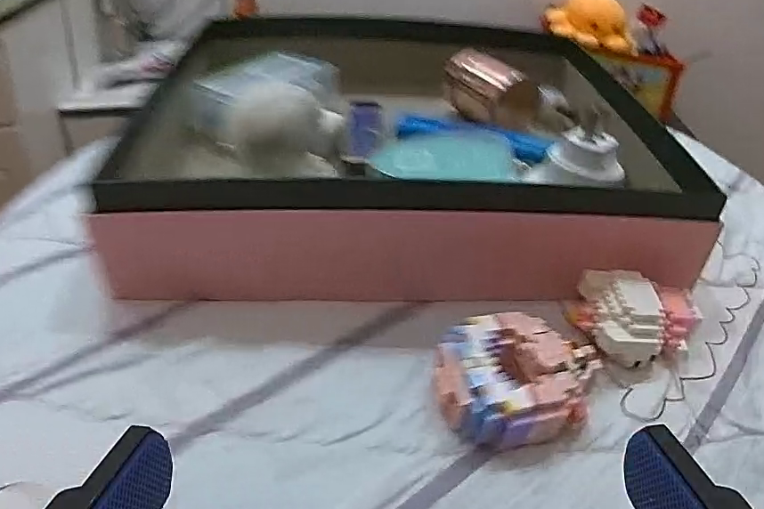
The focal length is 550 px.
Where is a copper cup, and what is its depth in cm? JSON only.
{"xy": [487, 89], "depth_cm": 33.2}
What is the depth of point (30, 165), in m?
0.934
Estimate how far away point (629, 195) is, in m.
0.212
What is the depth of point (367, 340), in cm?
21.7
